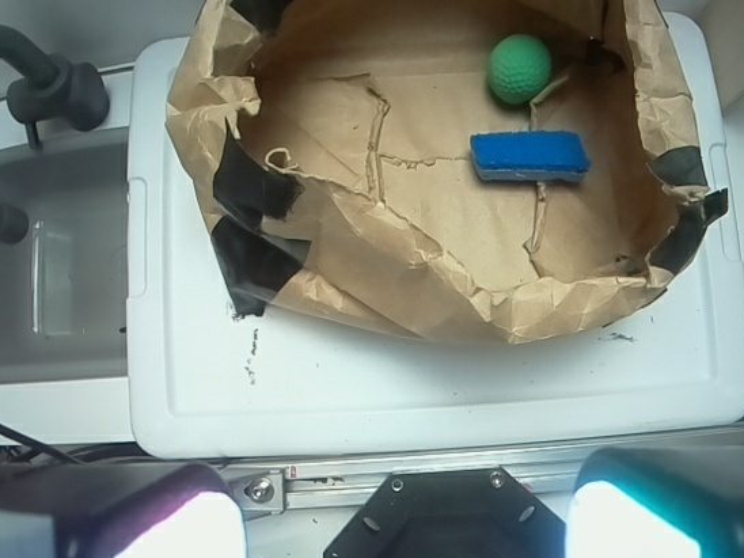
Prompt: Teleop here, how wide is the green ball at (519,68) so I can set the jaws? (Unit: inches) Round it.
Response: 2 in

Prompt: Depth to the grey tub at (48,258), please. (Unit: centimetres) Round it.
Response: 31 cm

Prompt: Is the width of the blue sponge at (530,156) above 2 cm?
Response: yes

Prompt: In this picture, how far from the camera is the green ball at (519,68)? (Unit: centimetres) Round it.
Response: 29 cm

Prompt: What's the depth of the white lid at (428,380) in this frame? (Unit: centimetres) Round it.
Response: 30 cm

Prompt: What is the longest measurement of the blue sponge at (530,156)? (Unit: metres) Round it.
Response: 0.08 m

